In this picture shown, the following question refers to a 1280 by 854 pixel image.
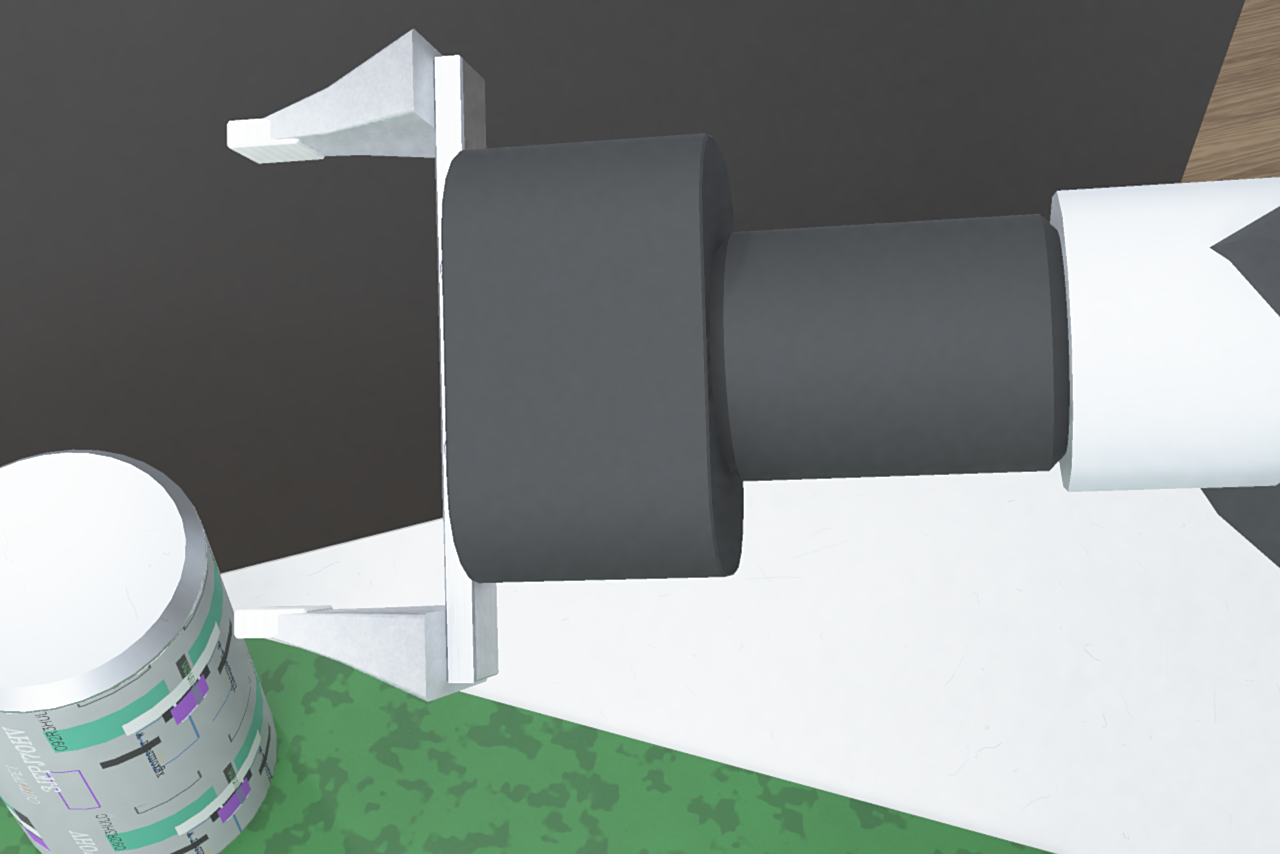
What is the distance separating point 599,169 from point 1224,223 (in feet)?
0.36

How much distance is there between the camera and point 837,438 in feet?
1.02

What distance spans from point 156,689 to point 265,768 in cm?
8.3

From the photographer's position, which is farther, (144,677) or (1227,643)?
(1227,643)

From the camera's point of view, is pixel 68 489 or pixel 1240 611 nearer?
pixel 68 489

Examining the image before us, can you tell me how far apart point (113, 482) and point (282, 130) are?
122 millimetres

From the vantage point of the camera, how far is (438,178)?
334 millimetres

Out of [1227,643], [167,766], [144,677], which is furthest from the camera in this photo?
[1227,643]

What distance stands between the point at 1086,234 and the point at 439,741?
27.3 cm

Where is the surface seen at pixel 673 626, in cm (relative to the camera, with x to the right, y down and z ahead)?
(1.0, 6.2, 52.4)

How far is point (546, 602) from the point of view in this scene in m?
0.53

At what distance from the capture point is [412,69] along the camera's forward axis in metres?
0.32

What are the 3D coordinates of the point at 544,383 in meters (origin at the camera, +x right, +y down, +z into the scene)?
(-0.017, -0.008, 0.310)

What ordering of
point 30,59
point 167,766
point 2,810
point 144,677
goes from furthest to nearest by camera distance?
point 30,59
point 2,810
point 167,766
point 144,677

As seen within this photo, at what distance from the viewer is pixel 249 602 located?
529 mm

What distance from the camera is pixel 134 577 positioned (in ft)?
1.32

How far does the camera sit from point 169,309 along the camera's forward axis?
770 millimetres

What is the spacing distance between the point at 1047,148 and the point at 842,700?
0.45 m

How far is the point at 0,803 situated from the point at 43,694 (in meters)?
0.12

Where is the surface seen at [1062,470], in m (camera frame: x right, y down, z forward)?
(0.081, 0.008, 0.327)

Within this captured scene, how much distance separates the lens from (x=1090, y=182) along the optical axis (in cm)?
90.2

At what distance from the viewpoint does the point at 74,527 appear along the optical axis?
0.41m

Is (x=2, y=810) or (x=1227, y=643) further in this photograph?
(x=1227, y=643)
